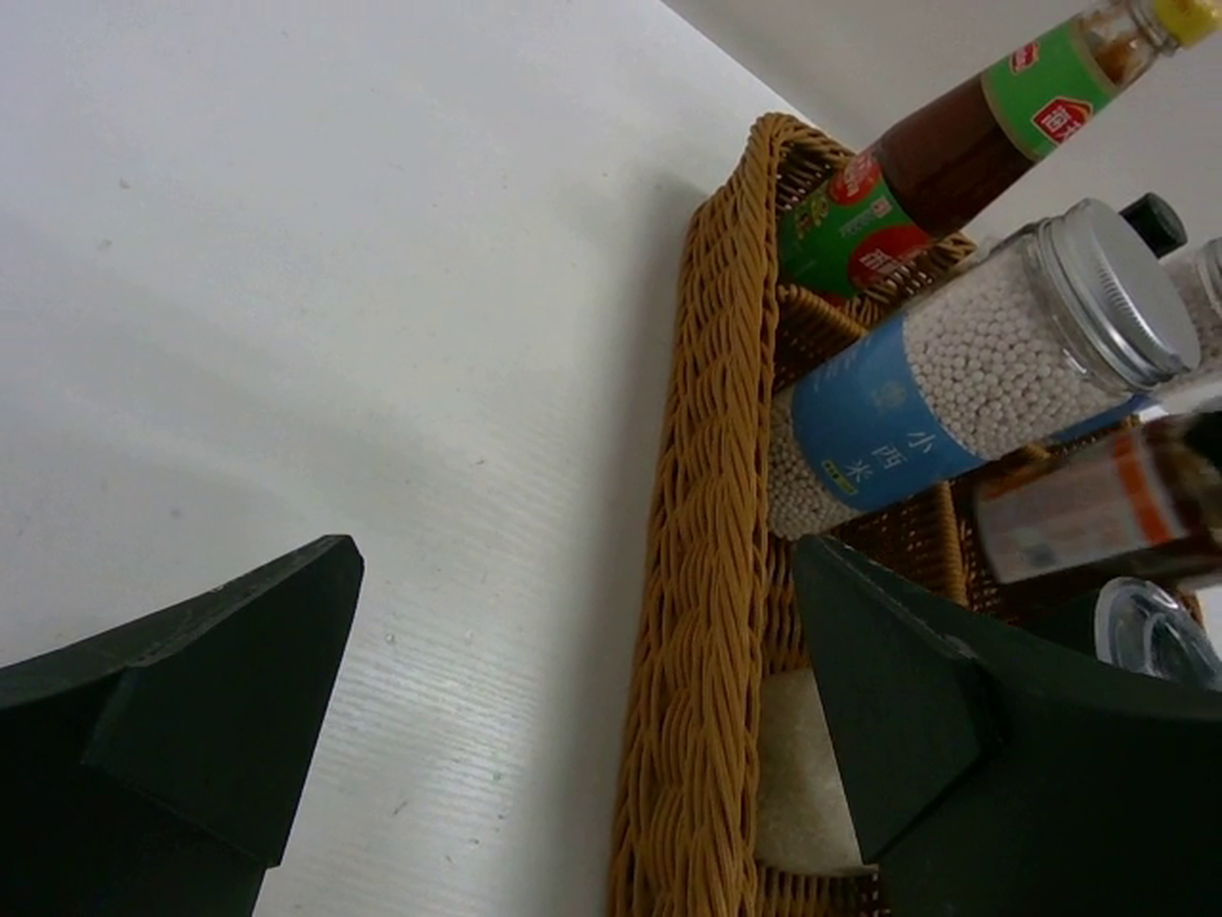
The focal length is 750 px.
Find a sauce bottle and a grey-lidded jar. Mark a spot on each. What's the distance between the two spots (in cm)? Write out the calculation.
Sauce bottle: at (957, 153), depth: about 28.7 cm
Grey-lidded jar: at (1072, 323), depth: about 20.2 cm
Offset across the image: about 8.3 cm
Depth offset = 28.7 - 20.2 = 8.5 cm
Straight-line distance = sqrt(offset across the image^2 + depth offset^2) = sqrt(8.3^2 + 8.5^2) = 11.9 cm
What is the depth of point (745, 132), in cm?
45.3
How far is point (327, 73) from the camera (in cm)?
29.4
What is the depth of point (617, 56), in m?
0.41
